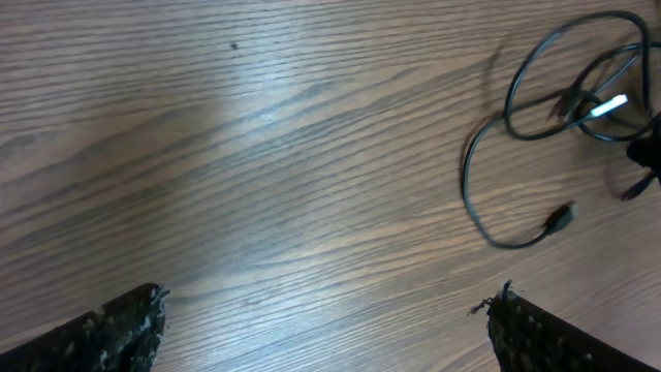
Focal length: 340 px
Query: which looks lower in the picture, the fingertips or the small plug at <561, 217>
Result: the fingertips
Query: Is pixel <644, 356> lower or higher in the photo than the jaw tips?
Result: lower
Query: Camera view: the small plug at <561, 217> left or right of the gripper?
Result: right
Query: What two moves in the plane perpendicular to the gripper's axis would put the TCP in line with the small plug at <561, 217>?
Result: right 236 millimetres, down 106 millimetres
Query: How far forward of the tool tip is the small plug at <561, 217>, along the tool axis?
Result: ~223 millimetres
